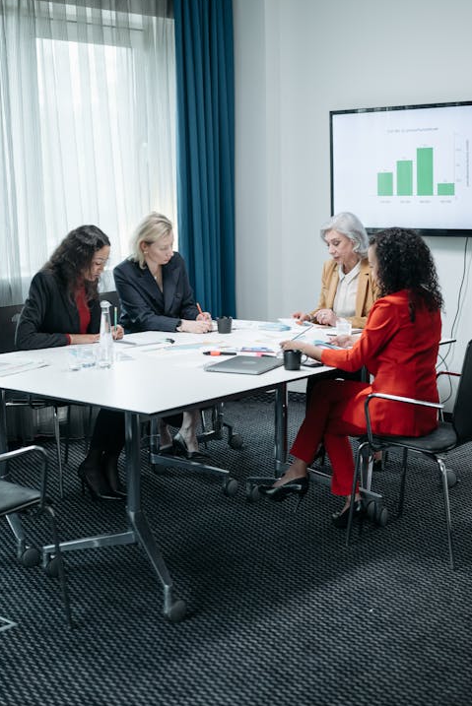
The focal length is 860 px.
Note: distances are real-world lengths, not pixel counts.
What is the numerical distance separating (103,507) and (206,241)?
2.43 metres

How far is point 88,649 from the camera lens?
268 centimetres

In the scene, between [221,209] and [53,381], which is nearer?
[53,381]

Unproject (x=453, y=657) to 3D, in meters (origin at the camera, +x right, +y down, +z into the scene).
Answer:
(0.66, 0.92, 2.62)

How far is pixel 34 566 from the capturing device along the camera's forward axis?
3294 millimetres

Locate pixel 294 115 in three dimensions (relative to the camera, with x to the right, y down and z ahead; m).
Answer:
(0.39, -1.60, 5.79)

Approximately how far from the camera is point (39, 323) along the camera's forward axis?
4.04 m

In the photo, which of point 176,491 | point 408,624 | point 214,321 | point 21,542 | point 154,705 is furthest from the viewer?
point 214,321

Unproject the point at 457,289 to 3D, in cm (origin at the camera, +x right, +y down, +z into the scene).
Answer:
(132, -38, 513)

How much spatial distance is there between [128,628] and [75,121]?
3.24 m

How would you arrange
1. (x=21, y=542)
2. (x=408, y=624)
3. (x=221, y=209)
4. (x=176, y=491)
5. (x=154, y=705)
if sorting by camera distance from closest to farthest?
(x=154, y=705) → (x=408, y=624) → (x=21, y=542) → (x=176, y=491) → (x=221, y=209)

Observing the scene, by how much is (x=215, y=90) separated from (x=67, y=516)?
3.18 metres

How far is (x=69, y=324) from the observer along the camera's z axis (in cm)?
413

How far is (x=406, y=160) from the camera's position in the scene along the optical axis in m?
5.17

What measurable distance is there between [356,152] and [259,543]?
2.87 m

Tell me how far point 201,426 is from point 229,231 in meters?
1.49

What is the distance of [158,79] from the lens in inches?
217

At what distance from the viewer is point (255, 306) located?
19.8 ft

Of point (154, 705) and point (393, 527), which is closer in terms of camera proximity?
point (154, 705)

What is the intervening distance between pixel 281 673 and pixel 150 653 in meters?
0.42

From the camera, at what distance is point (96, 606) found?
2.97 m

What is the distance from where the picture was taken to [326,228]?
4.42 m

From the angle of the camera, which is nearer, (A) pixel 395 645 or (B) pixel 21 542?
(A) pixel 395 645
